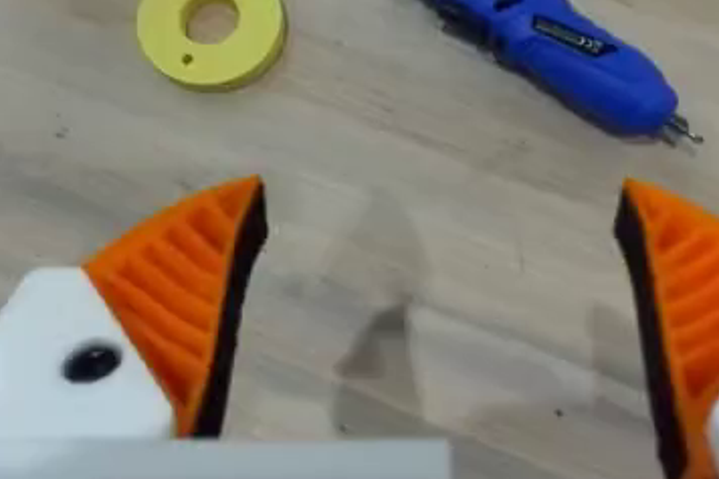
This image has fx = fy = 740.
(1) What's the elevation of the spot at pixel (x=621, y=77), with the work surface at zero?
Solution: Its height is 4.5 centimetres.
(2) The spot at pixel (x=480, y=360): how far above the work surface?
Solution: It's 0.0 centimetres up.
